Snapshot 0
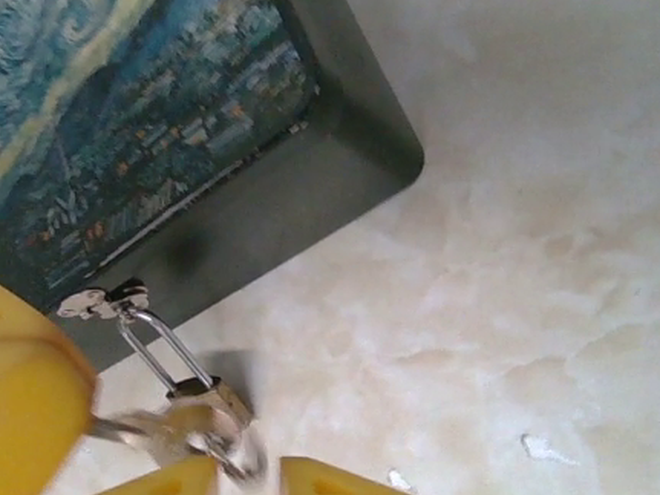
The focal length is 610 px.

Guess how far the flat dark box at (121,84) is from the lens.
21.3 centimeters.
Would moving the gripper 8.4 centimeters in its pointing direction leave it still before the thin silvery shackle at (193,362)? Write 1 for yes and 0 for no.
1
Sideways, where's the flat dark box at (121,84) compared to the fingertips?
Left by 4.4 centimeters.
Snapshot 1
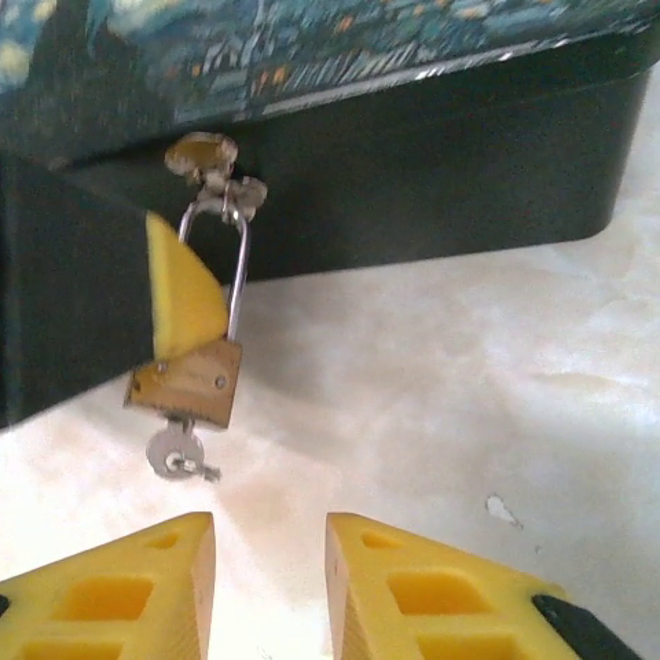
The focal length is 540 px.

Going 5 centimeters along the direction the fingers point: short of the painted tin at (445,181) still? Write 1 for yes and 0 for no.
1
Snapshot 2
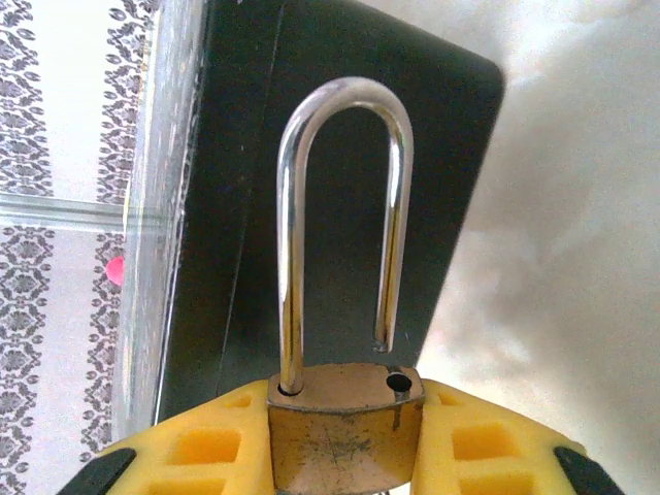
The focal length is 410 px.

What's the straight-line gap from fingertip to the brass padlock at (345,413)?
2.0 centimeters.
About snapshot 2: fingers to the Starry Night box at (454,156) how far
7.7 centimeters.
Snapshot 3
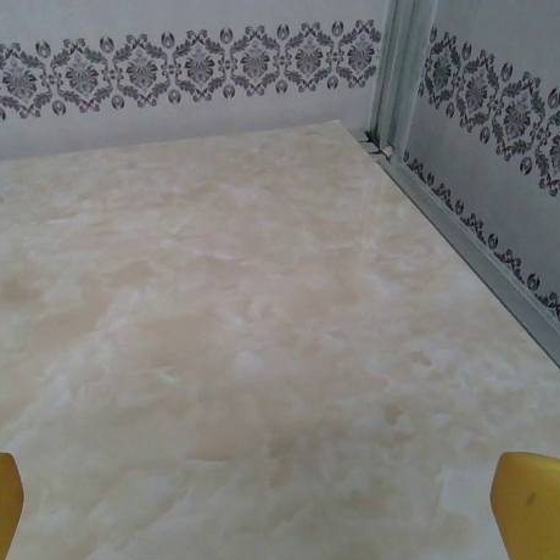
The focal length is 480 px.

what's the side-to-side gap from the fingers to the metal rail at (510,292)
Right by 21.4 centimeters.
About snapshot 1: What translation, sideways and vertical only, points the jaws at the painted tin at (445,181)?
Right by 5.8 centimeters, up by 4.2 centimeters.
